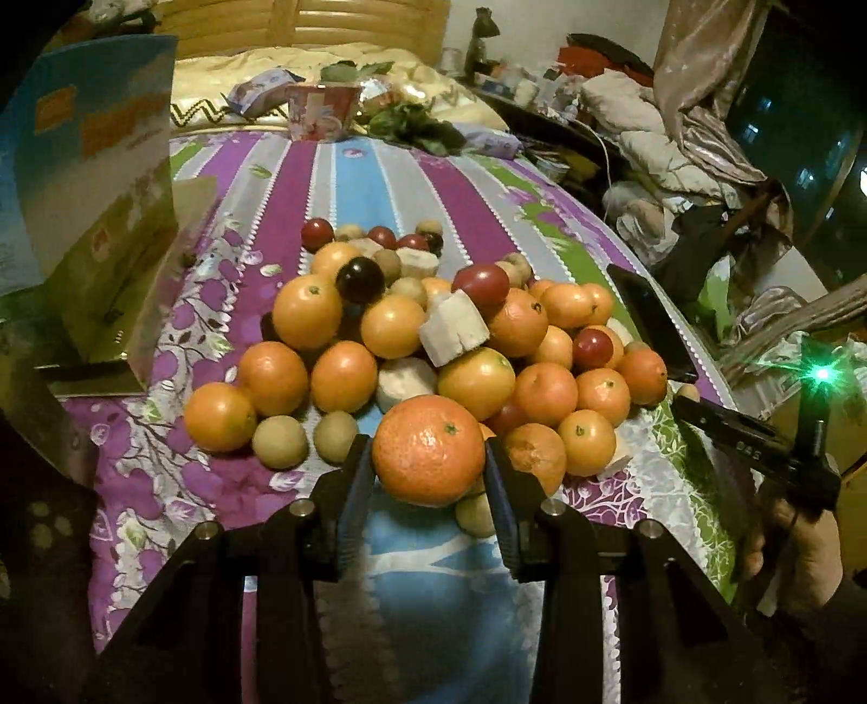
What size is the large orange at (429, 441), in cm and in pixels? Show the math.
True size ≈ 3.9 cm
Edges: (422, 506), (435, 394)
Size in pixels = sqrt((435 - 422)^2 + (506 - 394)^2) = 113 px
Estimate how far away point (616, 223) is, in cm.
115.8
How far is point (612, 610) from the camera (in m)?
0.122
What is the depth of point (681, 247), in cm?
88.9
